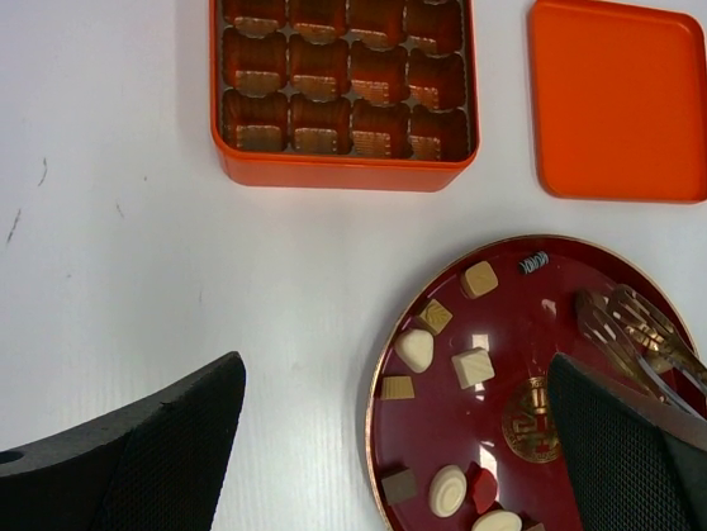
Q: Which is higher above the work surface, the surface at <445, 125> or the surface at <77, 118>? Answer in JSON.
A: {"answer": "surface at <445, 125>"}
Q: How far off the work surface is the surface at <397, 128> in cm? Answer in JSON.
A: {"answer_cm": 1.8}
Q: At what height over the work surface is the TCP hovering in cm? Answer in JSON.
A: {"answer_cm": 23.3}
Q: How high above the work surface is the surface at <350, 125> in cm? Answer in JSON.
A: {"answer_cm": 1.5}
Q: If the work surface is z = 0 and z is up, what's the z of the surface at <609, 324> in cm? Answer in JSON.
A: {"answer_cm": 2.5}
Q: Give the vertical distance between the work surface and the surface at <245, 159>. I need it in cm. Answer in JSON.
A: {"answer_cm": 5.2}
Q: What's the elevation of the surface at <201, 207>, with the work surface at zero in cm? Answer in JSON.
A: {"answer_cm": 0.0}
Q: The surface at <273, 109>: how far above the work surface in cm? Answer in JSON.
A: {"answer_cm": 1.8}
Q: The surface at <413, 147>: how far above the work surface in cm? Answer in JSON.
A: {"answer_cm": 1.5}
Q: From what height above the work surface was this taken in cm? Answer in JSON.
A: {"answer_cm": 37.9}
